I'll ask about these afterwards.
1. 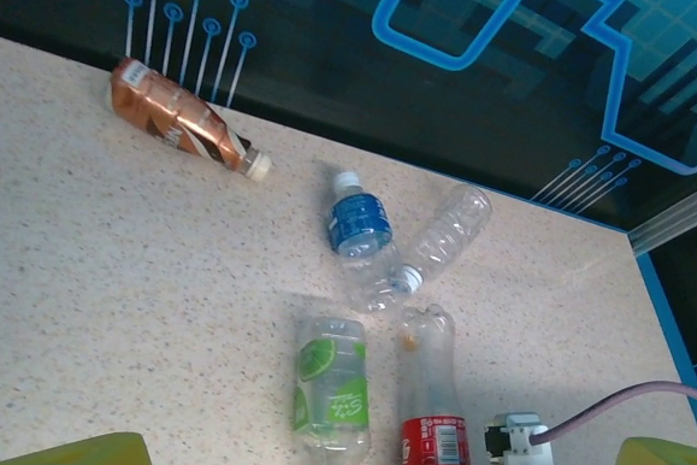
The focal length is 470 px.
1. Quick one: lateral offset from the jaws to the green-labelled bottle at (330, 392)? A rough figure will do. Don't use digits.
left: forty-two millimetres
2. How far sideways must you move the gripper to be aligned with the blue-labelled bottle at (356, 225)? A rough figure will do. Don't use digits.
left: twenty-seven millimetres
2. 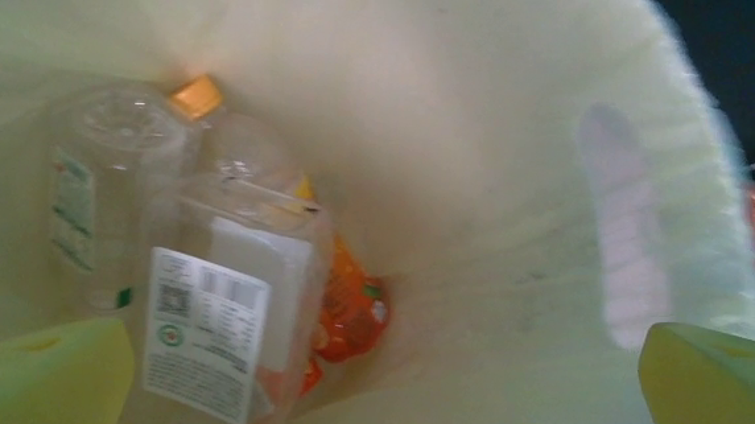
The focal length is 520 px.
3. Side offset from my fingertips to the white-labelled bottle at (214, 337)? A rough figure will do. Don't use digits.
left: seventy-eight millimetres
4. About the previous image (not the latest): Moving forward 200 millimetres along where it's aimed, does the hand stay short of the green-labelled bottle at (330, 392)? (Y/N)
Y
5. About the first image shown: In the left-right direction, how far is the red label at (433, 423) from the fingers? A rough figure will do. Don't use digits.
right: forty-eight millimetres
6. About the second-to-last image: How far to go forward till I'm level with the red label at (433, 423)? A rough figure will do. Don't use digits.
two hundred fifty-five millimetres
